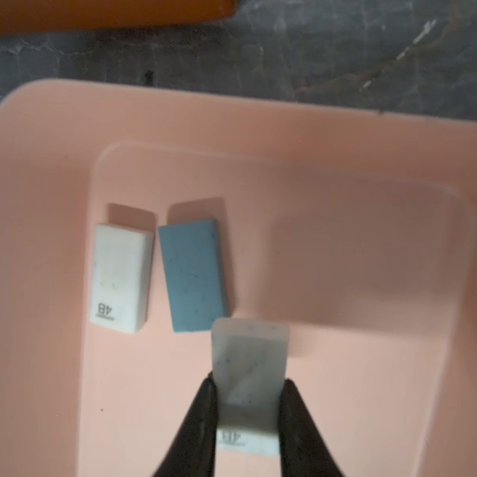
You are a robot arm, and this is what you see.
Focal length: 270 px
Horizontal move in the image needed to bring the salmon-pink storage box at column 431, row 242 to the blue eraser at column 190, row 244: left.
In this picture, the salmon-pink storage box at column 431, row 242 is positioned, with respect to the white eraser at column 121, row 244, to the right.
